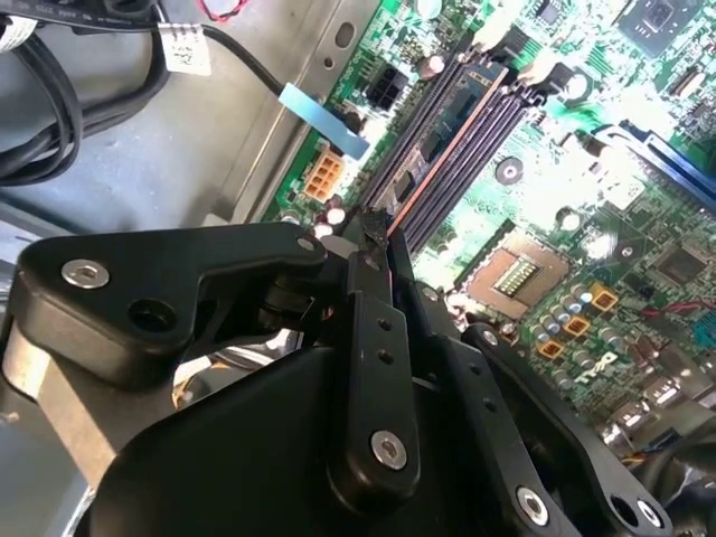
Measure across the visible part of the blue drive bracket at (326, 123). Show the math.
Physical size ≈ 3.6 cm
Edges: (283, 90), (364, 153)
Size in pixels = sqrt((364 - 283)^2 + (153 - 90)^2) = 103 px
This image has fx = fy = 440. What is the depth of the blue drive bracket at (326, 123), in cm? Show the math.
Distance from the camera = focal length * physical size / size in pixels = 440 * 3.6 / 103 = 15.4 cm
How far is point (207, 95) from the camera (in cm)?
18.4
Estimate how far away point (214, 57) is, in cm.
17.7
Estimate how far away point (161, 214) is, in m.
0.21
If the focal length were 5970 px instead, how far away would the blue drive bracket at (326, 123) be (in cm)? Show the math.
Distance from the camera = focal length * physical size / size in pixels = 5970 * 3.6 / 103 = 208.7 cm
